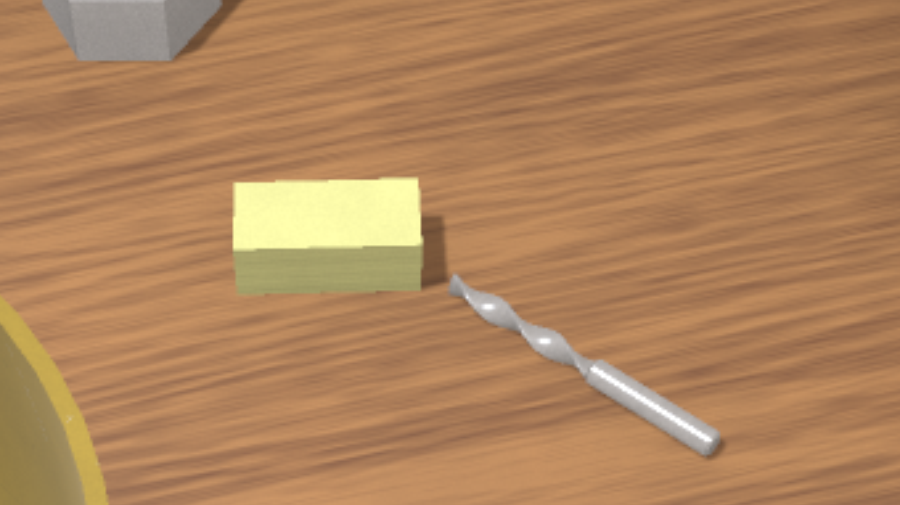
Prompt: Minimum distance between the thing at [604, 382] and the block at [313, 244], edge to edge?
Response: About 0.6 centimetres

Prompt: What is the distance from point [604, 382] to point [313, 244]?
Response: About 6.8 centimetres

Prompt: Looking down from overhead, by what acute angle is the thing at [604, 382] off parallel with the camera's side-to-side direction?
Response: About 37 deg

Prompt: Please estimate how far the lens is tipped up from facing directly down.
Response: About 39 deg

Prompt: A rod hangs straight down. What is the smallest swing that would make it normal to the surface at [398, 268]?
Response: About 90 deg

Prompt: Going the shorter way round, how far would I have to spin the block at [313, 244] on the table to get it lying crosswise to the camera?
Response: About 3 deg

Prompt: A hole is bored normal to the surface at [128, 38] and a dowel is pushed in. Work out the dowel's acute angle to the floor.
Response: About 0 deg

